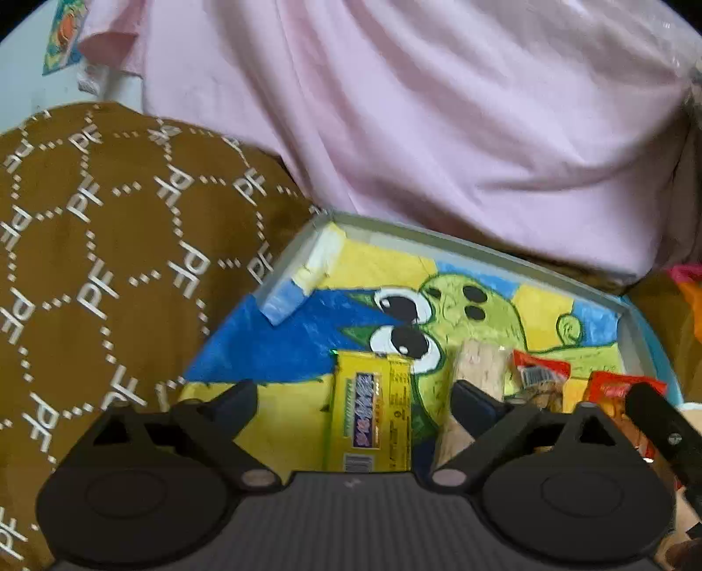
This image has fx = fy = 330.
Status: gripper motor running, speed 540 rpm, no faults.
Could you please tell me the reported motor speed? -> 540 rpm
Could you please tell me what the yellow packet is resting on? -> The yellow packet is in a shallow tray with a cartoon picture on its base.
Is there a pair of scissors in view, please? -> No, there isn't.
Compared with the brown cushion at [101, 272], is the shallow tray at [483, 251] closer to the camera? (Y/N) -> N.
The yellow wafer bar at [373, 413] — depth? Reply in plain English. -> Its depth is about 19.3 cm.
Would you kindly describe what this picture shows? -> A black gripper is in front of a cartoon-decorated tray holding several small packets, with brown patterned fabric and pink fabric around it.
